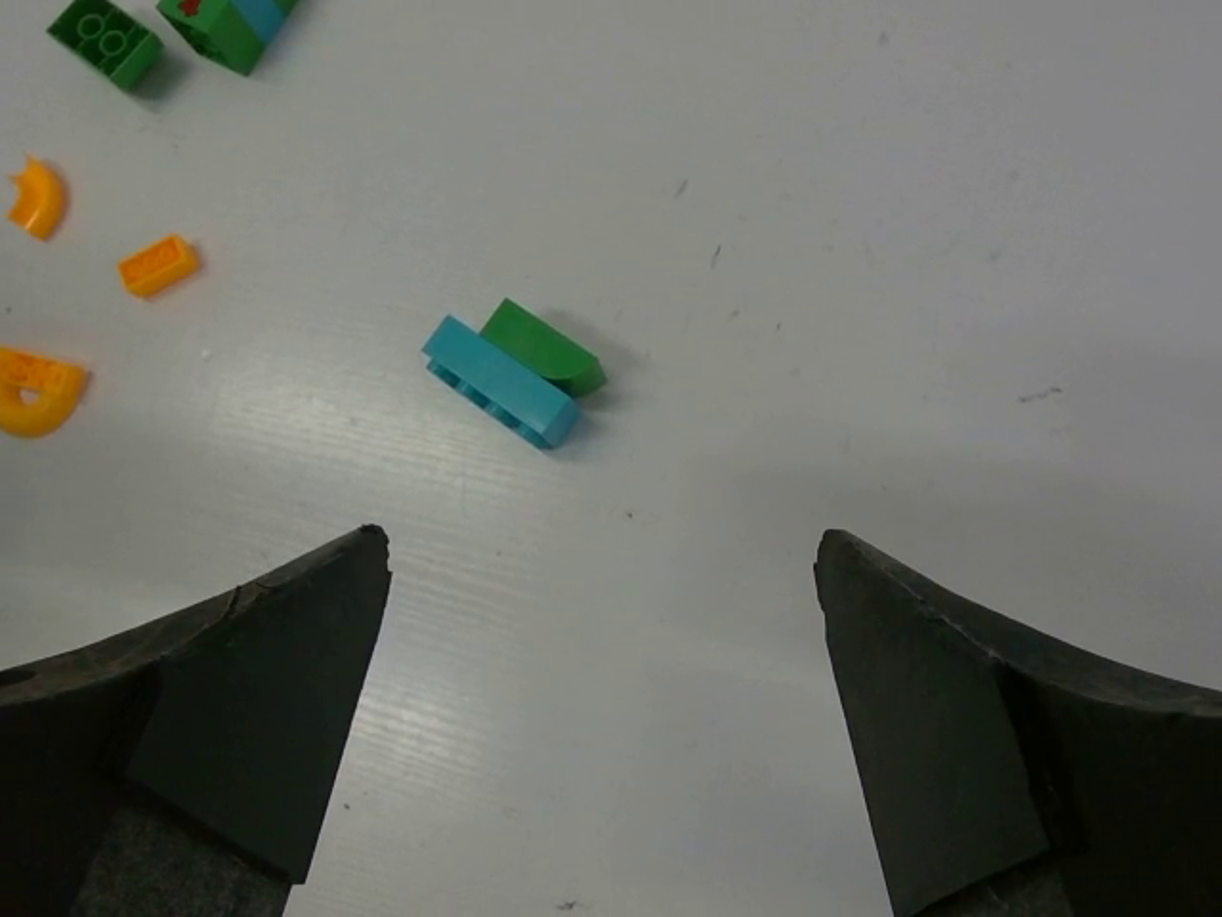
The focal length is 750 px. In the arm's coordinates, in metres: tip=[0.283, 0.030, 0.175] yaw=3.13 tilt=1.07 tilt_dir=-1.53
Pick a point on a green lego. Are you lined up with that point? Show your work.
Green lego: at (520, 333)
Going straight down, the gripper lands at: (656, 576)
Error right in the picture ≈ -0.052 m
Error up in the picture ≈ 0.096 m
Picture right, in the arm's axes = (cos(yaw), sin(yaw)) = (cos(3.13), sin(3.13)) = (-1.000, 0.012)
Picture up, in the arm's axes = (-sin(yaw), cos(yaw)) = (-0.012, -1.000)
Move = error right · picture right + error up · picture up = -0.052 · (-1.000, 0.012) + 0.096 · (-0.012, -1.000) = (0.051, -0.097) m
New position = tip + move = (0.283, 0.030) + (0.051, -0.097) = (0.334, -0.067) m
Length of the move = √(0.051² + (-0.097)²) = 0.110 m
Lined up (within 0.02 m)? 0.110 ≥ 0.02, so no
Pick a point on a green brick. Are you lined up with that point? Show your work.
Green brick: at (226, 33)
Going straight down, the gripper lands at: (656, 576)
Error right in the picture ≈ -0.200 m
Error up in the picture ≈ 0.254 m
Picture right, in the arm's axes = (cos(yaw), sin(yaw)) = (cos(3.13), sin(3.13)) = (-1.000, 0.012)
Picture up, in the arm's axes = (-sin(yaw), cos(yaw)) = (-0.012, -1.000)
Move = error right · picture right + error up · picture up = -0.200 · (-1.000, 0.012) + 0.254 · (-0.012, -1.000) = (0.197, -0.256) m
New position = tip + move = (0.283, 0.030) + (0.197, -0.256) = (0.480, -0.226) m
Length of the move = √(0.197² + (-0.256)²) = 0.323 m
Lined up (within 0.02 m)? 0.323 ≥ 0.02, so no
